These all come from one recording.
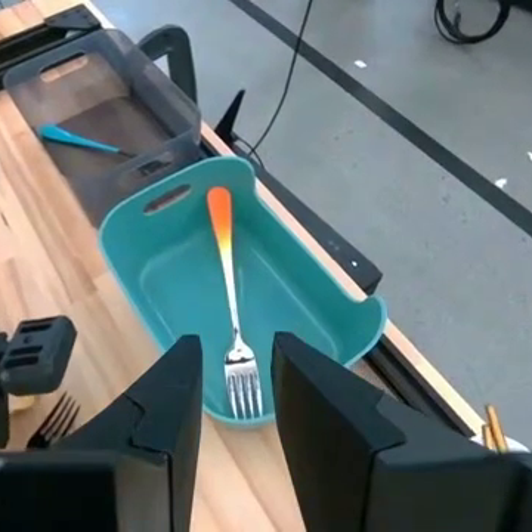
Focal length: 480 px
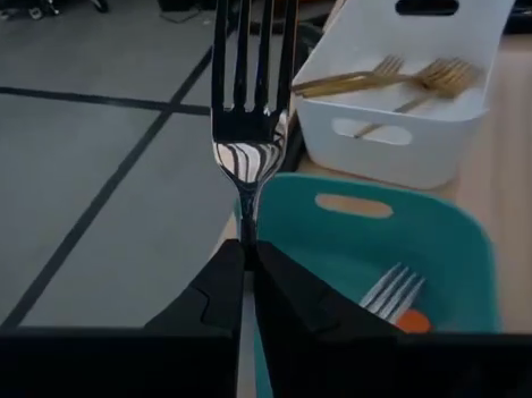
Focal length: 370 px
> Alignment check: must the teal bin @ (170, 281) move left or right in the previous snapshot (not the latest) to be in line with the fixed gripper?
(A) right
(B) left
(A)
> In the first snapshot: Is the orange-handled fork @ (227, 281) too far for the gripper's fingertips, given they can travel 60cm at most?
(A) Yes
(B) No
(B)
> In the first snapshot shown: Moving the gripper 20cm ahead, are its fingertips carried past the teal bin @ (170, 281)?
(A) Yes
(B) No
(B)
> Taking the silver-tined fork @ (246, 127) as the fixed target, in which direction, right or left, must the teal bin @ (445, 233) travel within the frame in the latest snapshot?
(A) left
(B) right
(A)
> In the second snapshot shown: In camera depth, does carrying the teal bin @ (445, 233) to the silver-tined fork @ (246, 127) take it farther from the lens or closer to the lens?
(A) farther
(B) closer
(B)
